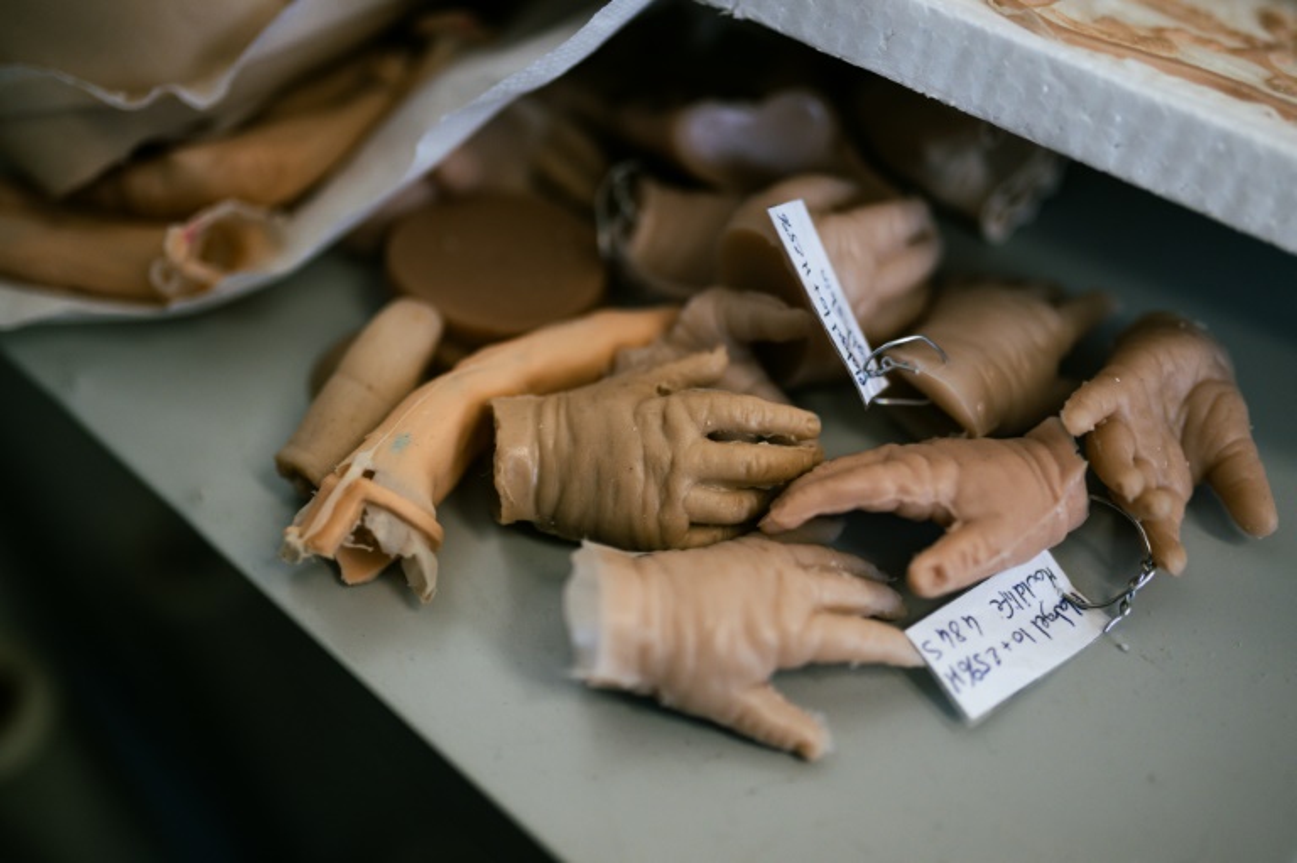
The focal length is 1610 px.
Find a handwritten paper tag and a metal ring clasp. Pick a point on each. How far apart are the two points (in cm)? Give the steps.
Handwritten paper tag: pixel (826, 293), depth: about 34.6 cm
Metal ring clasp: pixel (1132, 583), depth: about 33.5 cm
Difference in the image plane: about 8.7 cm
Depth difference = 34.6 - 33.5 = 1.1 cm
Total distance = sqrt(difference in the image plane^2 + depth difference^2) = sqrt(8.7^2 + 1.1^2) = 8.8 cm
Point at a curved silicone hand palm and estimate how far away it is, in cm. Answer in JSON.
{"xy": [730, 627], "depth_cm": 29.9}
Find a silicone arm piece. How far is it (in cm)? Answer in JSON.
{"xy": [446, 445], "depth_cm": 33.1}
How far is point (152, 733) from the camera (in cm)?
43.1
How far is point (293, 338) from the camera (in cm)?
38.6
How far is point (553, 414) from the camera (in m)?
0.330
